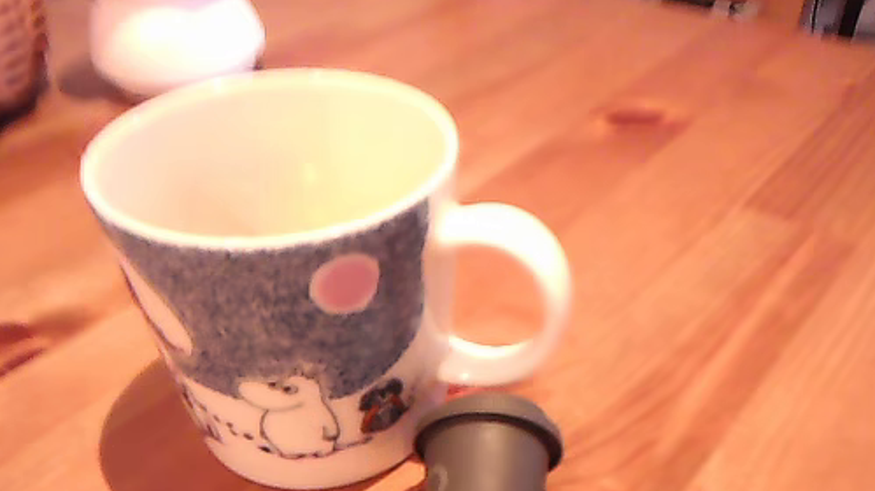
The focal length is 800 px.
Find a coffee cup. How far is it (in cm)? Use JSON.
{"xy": [267, 270], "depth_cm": 15.2}
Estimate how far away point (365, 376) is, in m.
0.18
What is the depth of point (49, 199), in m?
0.32
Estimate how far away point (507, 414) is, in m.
0.18
